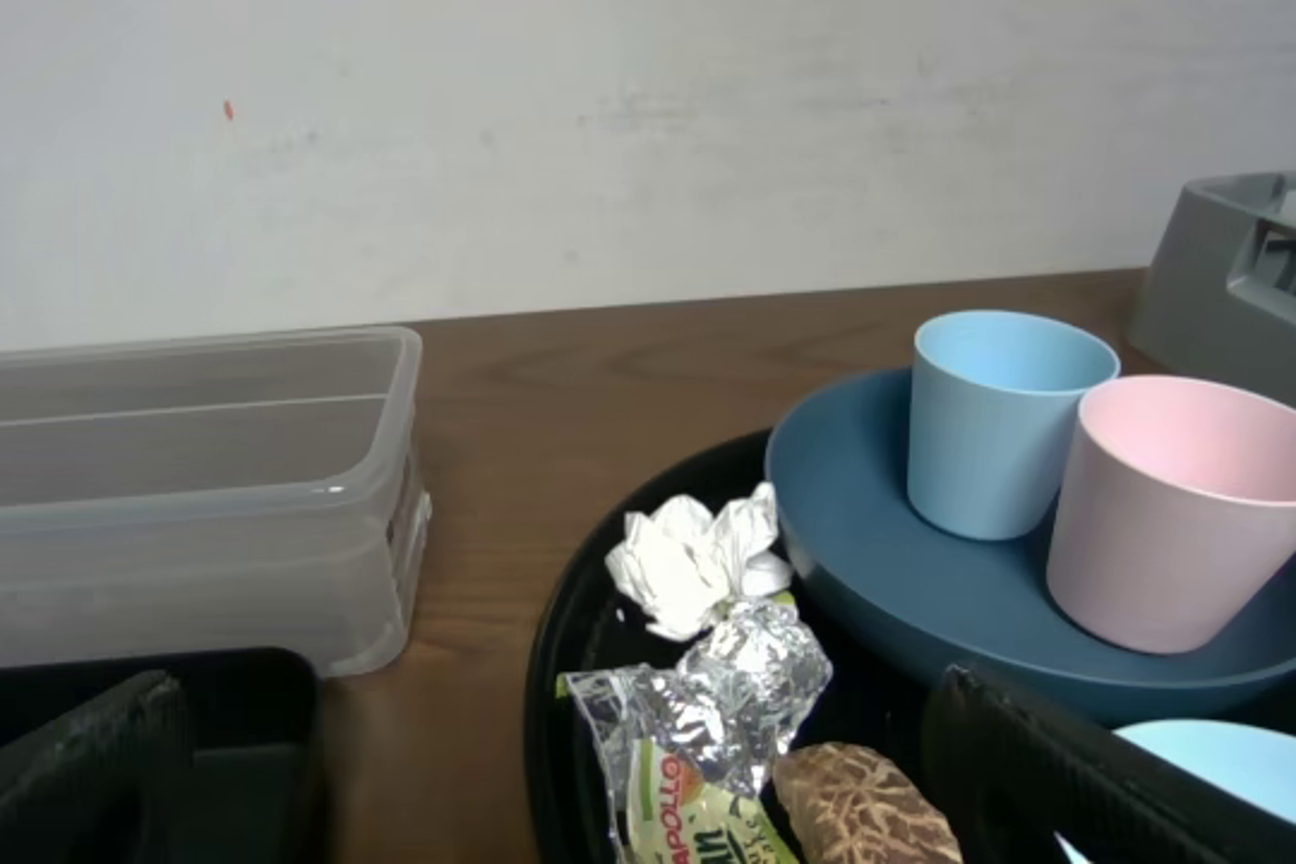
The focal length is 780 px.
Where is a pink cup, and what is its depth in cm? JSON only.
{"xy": [1182, 553], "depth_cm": 25.0}
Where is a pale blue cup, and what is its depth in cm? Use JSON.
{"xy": [1030, 363], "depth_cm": 34.0}
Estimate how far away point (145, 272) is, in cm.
58.4
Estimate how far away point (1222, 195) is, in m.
0.46
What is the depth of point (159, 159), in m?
0.54
